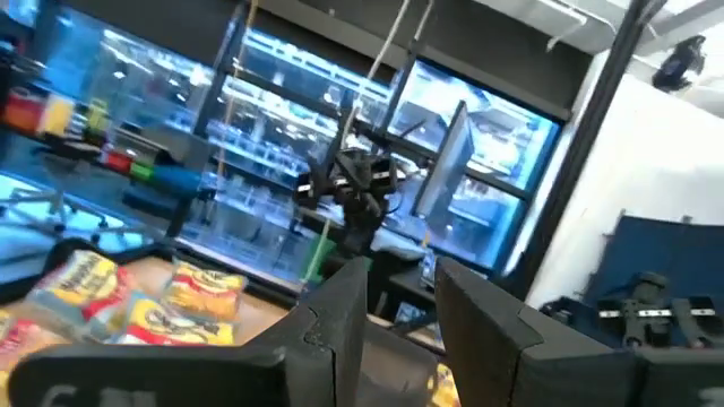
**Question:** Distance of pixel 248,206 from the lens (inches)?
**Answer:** 129.3 in

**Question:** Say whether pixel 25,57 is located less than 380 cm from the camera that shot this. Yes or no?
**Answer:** Yes

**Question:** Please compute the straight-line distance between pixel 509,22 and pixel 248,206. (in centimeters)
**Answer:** 280.9 cm

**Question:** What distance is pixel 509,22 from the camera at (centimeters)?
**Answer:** 315.6 cm

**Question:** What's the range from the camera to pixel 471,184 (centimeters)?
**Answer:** 349.4 cm

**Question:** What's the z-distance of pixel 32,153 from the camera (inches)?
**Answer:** 112.6 in

